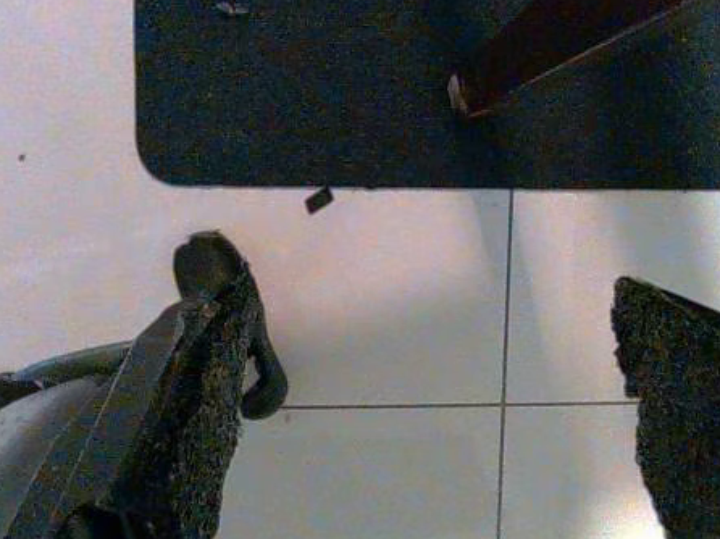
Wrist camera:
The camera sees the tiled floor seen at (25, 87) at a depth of 65.3 cm.
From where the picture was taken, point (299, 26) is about 65.4 cm away.
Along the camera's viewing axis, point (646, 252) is 71.3 cm out.
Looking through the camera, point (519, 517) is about 74.1 cm away.
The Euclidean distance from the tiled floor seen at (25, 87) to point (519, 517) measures 69.4 cm.
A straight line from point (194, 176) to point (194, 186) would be 1.0 cm long.
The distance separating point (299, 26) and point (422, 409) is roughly 42.4 cm.
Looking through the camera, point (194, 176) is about 66.8 cm away.
